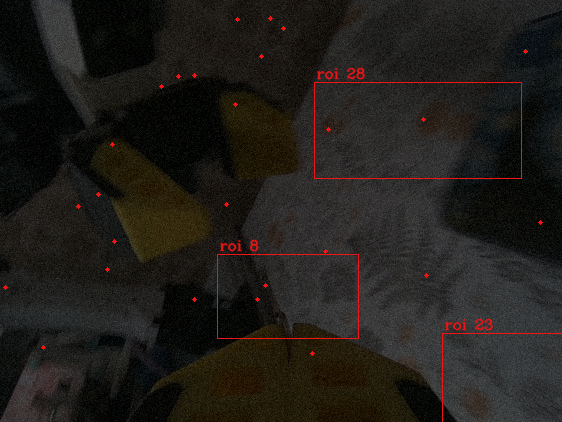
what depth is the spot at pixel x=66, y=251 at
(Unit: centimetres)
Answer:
73.0cm
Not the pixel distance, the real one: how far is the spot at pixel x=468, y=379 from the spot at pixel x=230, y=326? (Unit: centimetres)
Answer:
34.1cm
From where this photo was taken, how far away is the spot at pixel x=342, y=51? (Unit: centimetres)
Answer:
57.9cm
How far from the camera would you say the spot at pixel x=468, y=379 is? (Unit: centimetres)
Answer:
23.4cm
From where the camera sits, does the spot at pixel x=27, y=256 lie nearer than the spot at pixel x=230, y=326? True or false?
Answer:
False
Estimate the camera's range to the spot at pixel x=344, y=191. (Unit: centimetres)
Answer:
44.2cm
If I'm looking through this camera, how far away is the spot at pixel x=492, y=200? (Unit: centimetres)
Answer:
18.0cm
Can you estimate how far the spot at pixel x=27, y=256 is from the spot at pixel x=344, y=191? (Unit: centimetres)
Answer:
68.4cm
